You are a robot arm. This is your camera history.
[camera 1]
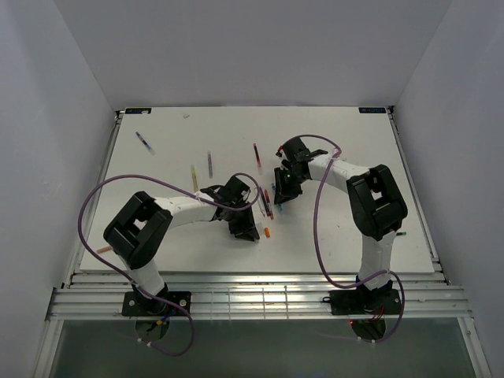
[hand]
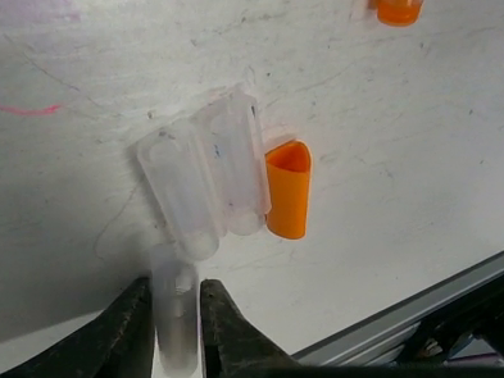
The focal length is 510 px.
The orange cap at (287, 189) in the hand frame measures 0.011 meters across.
